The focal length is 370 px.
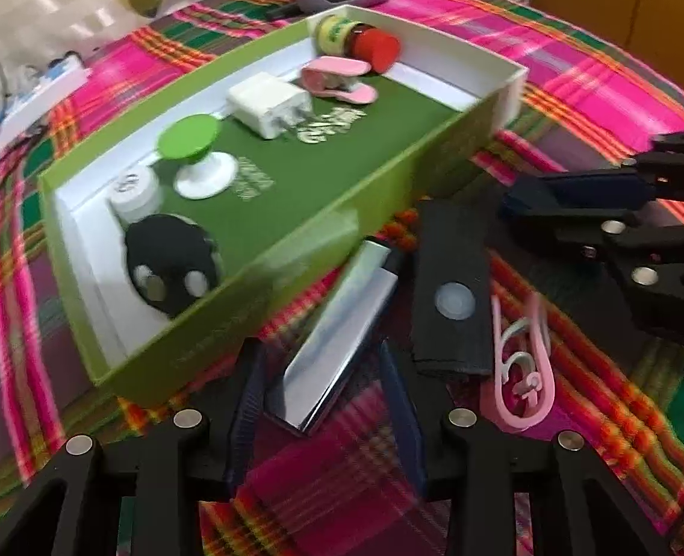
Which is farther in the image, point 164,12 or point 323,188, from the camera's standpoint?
point 164,12

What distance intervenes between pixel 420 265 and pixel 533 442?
6.7 centimetres

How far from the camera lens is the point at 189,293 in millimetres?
128

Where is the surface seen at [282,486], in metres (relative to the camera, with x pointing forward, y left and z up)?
(0.108, 0.018, -0.069)

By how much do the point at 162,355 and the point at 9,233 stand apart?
0.653ft

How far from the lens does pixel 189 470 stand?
0.215ft

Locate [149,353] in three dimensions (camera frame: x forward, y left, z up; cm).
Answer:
(9.9, 5.7, -2.4)

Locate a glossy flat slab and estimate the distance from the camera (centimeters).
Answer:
(335, 342), 12.2 centimeters

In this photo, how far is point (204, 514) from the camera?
0.103 meters

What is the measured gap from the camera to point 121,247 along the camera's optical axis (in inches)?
6.31

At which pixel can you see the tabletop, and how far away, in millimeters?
[587, 65], 225 millimeters

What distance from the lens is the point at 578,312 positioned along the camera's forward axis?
0.420 ft

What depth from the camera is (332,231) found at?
12.6 cm

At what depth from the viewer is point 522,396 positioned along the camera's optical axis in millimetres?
111

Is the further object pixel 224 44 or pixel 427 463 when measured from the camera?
pixel 224 44

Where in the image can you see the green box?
[260,264]

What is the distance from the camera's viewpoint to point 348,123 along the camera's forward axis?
0.192 m

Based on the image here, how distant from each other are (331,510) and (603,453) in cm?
9.8

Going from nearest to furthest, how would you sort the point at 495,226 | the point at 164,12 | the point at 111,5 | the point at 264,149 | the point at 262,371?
the point at 262,371, the point at 495,226, the point at 264,149, the point at 111,5, the point at 164,12

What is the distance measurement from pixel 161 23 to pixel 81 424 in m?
0.473
